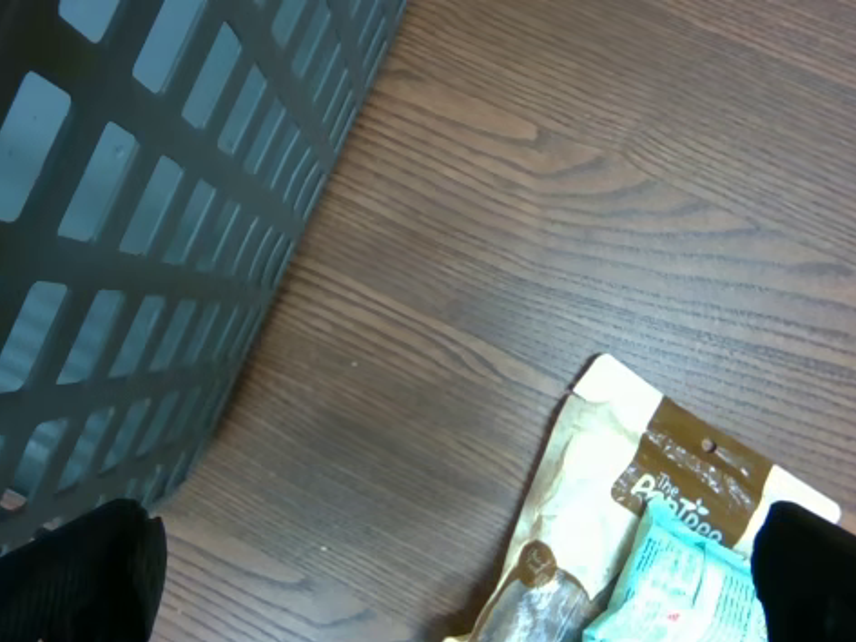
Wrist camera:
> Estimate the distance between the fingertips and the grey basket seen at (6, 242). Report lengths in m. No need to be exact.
0.10 metres.
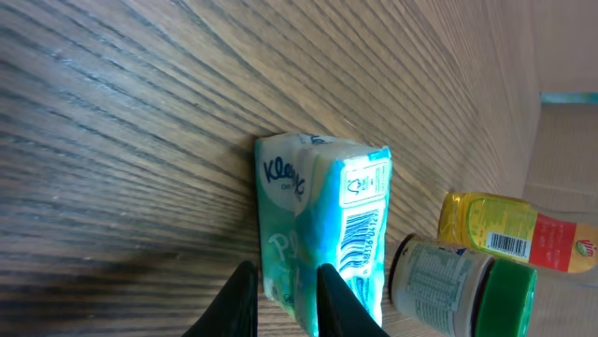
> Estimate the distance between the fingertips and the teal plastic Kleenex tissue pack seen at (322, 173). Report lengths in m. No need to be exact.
0.03 metres.
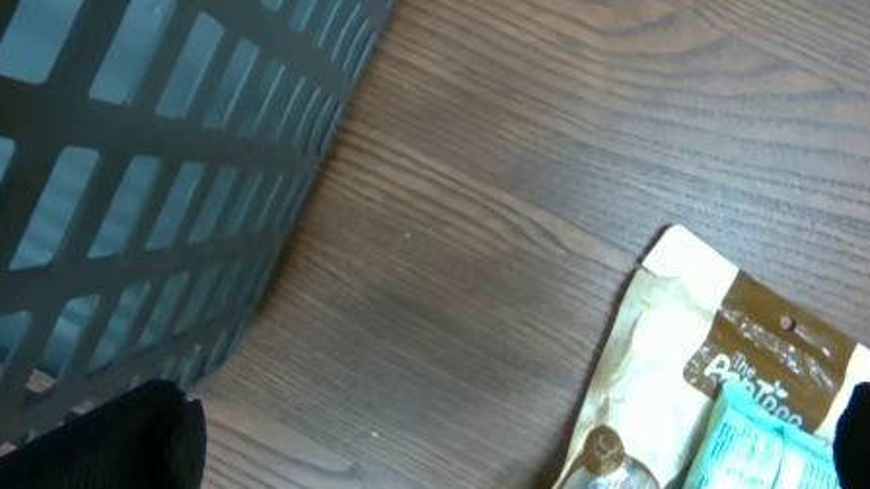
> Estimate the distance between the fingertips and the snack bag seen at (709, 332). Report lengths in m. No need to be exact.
0.24 metres.
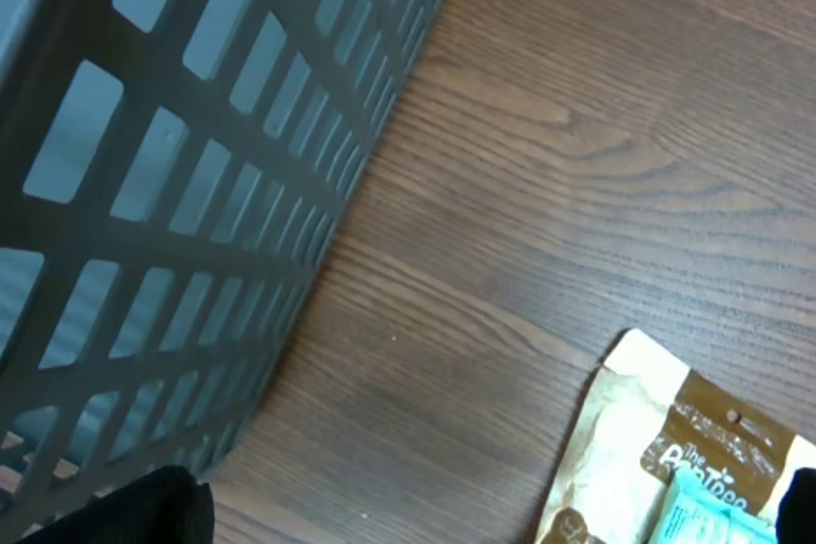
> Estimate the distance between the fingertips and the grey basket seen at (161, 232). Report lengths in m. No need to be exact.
0.12 metres.
